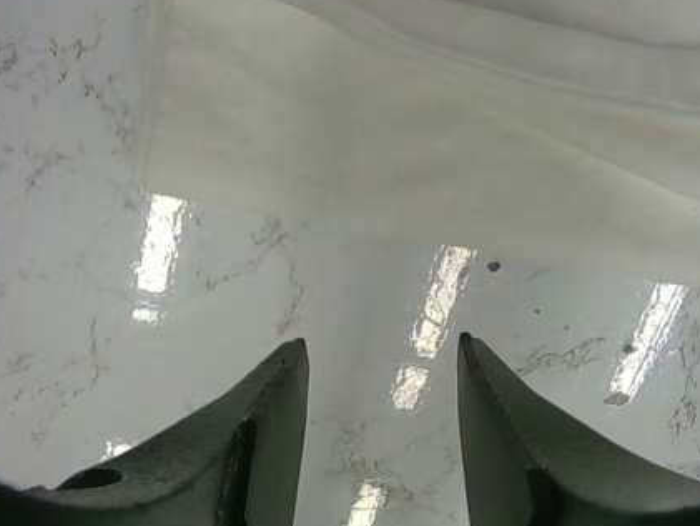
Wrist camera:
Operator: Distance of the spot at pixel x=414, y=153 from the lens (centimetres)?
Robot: Its depth is about 22.7 centimetres.
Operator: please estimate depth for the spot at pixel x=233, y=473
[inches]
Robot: Somewhere near 3.1 inches.
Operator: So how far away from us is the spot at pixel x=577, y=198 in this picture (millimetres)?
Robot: It's 237 millimetres away.
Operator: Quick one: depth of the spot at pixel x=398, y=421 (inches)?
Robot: Somewhere near 10.5 inches.
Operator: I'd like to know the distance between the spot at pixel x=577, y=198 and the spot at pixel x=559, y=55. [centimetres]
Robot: 5.2 centimetres
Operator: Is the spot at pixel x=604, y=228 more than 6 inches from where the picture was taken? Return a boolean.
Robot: True
